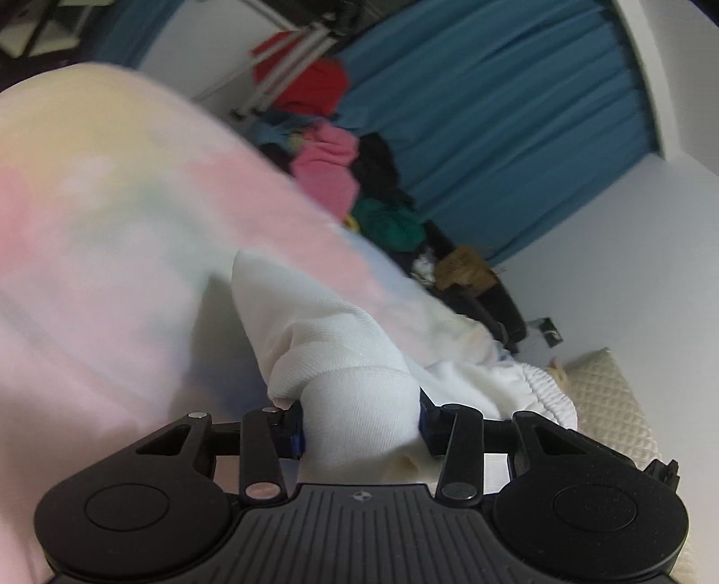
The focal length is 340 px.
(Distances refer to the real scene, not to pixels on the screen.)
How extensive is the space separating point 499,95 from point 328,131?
105.9 centimetres

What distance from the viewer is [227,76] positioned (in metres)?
1.26

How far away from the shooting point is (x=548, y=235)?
6.799 feet

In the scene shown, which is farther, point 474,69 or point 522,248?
point 522,248

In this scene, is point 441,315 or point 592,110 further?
point 592,110

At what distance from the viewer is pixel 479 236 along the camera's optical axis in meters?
2.19

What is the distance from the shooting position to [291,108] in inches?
46.87

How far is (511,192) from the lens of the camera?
1950 mm

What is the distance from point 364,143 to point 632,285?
1.76 meters

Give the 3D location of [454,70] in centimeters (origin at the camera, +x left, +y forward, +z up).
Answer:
(-53.4, 142.8, 131.2)

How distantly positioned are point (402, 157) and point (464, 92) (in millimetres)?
554

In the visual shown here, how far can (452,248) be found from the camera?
208.3 centimetres

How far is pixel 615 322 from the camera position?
1.50 m

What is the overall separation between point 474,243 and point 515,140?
30.94 inches

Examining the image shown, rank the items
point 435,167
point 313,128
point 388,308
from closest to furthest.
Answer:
point 388,308 < point 313,128 < point 435,167

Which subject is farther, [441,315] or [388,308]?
[441,315]

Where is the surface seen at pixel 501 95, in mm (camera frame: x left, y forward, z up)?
(-845, 1524, 1254)

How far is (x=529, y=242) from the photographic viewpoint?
2157mm

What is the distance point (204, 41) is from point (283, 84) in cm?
64.9

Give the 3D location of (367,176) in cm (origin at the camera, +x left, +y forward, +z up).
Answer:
(-5.2, 149.9, 63.1)

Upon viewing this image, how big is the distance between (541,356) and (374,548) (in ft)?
6.71

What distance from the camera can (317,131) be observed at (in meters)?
1.38

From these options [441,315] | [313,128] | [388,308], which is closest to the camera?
[388,308]
